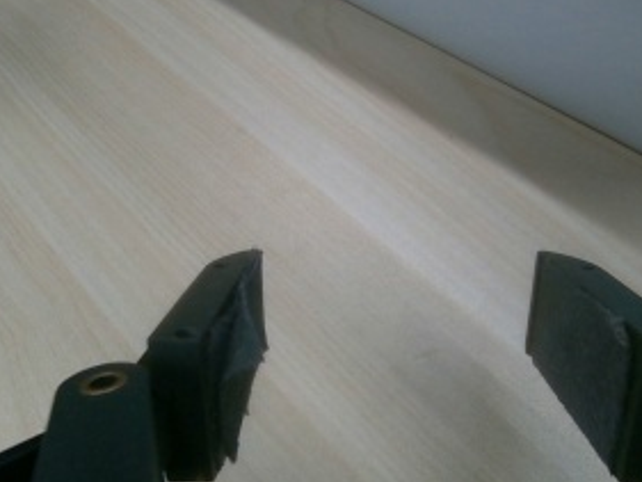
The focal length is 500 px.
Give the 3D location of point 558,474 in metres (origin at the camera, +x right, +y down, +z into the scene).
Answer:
(0.063, 0.061, 0.125)

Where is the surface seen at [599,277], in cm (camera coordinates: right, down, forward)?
(4.9, 0.6, 8.3)

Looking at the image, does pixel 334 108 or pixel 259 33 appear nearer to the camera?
pixel 334 108

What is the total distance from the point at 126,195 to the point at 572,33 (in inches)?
6.22

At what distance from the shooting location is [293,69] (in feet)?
0.669

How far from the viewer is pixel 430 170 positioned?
0.172m

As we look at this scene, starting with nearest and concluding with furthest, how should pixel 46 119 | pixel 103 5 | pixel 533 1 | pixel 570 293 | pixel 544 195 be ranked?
pixel 570 293 → pixel 533 1 → pixel 544 195 → pixel 46 119 → pixel 103 5

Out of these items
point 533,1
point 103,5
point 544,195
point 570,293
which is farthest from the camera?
point 103,5

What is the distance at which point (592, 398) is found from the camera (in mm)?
77

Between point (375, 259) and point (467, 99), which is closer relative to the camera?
point (375, 259)

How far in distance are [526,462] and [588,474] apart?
16mm

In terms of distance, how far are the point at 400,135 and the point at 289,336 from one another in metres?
0.082

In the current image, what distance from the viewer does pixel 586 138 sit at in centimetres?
16.6

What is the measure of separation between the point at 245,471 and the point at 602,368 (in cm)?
10.3

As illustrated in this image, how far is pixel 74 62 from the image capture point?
9.03 inches

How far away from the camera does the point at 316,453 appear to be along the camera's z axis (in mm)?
139

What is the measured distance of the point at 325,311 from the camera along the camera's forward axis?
15.7cm

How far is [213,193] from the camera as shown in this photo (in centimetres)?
18.4

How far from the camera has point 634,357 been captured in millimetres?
68

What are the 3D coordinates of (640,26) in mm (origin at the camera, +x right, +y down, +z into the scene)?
(77, -52, 116)

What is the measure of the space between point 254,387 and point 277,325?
0.020 metres

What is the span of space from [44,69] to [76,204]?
80mm

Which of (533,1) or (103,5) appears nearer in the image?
(533,1)
